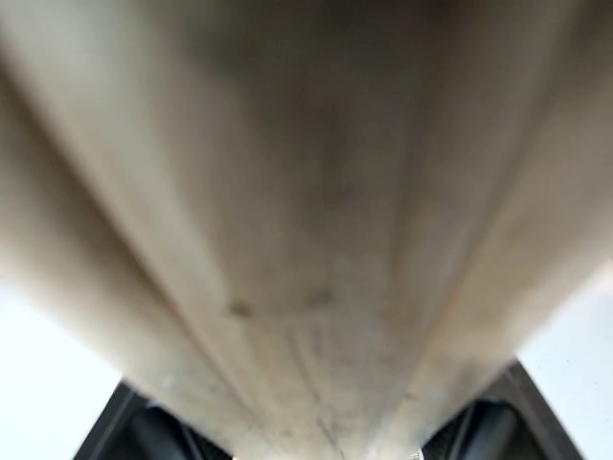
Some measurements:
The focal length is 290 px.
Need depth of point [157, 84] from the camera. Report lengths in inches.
1.6 in.
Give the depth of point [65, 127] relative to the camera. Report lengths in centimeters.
4.6 cm.
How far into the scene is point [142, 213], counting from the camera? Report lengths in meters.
0.048 m.
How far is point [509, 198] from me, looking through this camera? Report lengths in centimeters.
4.8 cm.
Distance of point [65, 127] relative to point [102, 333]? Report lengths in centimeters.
4.5 cm.
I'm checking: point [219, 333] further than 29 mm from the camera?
Yes.
